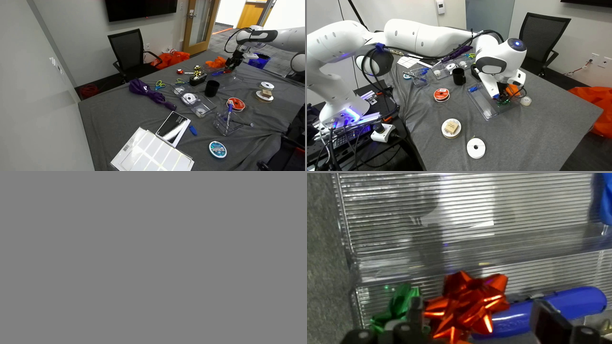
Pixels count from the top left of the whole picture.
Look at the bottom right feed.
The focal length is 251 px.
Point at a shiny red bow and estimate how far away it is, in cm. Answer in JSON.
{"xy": [467, 303], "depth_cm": 15.8}
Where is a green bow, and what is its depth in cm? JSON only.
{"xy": [398, 305], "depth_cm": 16.1}
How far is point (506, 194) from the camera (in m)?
0.217
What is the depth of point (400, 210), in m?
0.200
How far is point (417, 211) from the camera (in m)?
0.204
